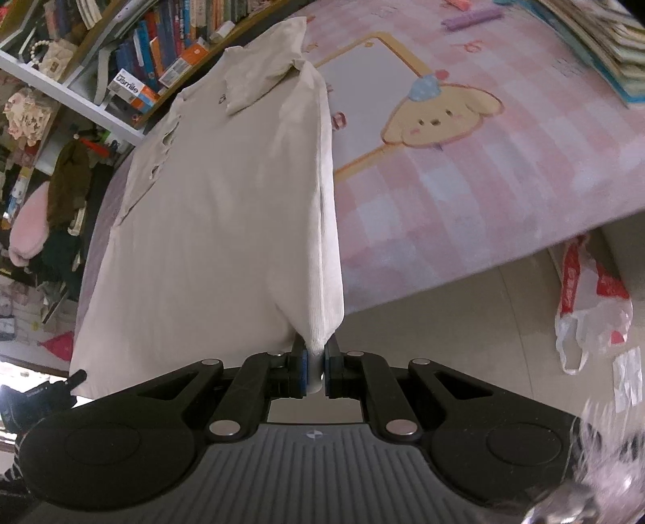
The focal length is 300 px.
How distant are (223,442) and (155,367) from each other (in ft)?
0.825

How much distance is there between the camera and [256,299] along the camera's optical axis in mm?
204

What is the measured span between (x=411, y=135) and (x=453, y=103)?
0.154 feet

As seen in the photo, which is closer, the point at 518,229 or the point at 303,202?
the point at 518,229

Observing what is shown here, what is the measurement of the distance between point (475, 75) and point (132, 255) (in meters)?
0.476

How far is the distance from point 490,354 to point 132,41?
1244mm

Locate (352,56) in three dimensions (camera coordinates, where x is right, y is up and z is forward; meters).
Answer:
(0.047, 0.246, 0.286)

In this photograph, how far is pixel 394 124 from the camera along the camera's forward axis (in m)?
0.219

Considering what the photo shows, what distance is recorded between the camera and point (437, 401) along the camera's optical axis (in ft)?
0.205

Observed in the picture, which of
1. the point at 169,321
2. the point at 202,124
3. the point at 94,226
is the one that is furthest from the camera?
the point at 94,226

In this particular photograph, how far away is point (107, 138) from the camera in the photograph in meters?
0.714

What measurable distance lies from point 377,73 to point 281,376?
0.289 meters

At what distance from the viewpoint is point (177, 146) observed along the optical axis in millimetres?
468

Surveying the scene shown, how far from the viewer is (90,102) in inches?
21.60

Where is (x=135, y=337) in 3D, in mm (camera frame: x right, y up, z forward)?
(-204, -80, 299)

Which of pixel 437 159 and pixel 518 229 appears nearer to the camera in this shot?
pixel 518 229

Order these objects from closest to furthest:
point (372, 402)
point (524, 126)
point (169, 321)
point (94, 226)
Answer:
point (372, 402)
point (524, 126)
point (169, 321)
point (94, 226)

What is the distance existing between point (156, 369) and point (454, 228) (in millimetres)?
281

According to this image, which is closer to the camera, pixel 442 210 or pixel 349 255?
pixel 442 210

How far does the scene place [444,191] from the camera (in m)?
0.178

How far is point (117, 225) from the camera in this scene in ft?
1.679

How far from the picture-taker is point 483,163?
16.8 cm

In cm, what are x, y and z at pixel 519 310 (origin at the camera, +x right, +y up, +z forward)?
(55.6, -11.6, 66.7)
